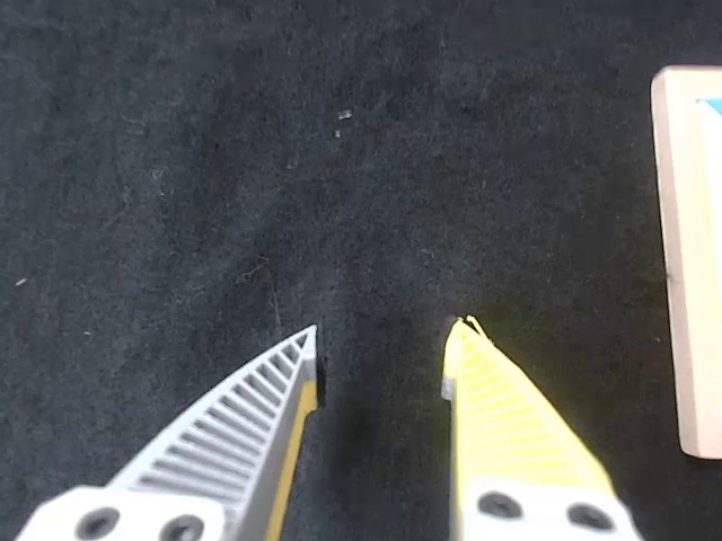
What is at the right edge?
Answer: It's part of a pale, light wood-coloured object with a rounded corner, possibly a tray or frame.
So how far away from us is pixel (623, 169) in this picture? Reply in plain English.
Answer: Pixel (623, 169) sits about 161 mm away.
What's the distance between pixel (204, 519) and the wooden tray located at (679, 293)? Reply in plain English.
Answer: It comes to 149 mm.
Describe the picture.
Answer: Two ribbed, pointed gripper fingers, one grey and one yellow, reach over a dark, lint-flecked cloth surface, with part of a pale, round-cornered object at the right edge.
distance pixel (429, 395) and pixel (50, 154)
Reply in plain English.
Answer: Somewhere around 135 mm.
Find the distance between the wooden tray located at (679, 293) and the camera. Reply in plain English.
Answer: Somewhere near 156 mm.
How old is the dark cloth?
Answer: Can't tell from the photo.
